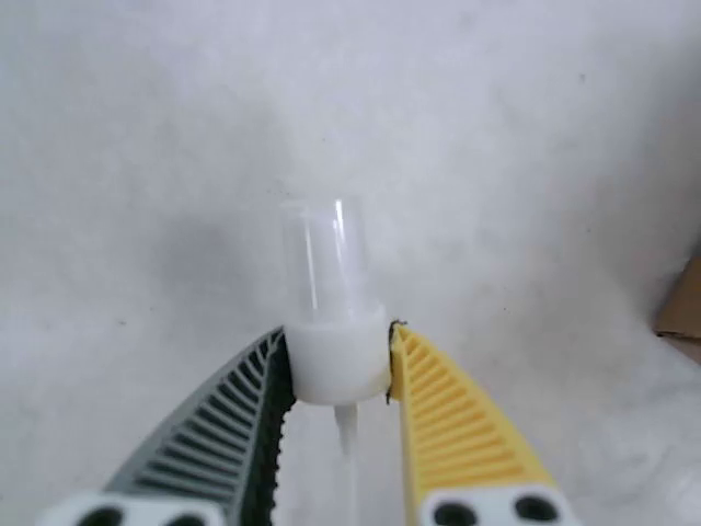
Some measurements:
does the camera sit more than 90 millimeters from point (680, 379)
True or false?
true
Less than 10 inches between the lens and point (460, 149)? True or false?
true
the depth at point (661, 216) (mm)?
158 millimeters
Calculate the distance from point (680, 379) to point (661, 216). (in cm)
5.3 centimeters
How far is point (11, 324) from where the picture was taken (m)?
0.133 meters
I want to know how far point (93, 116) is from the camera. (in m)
0.135 meters
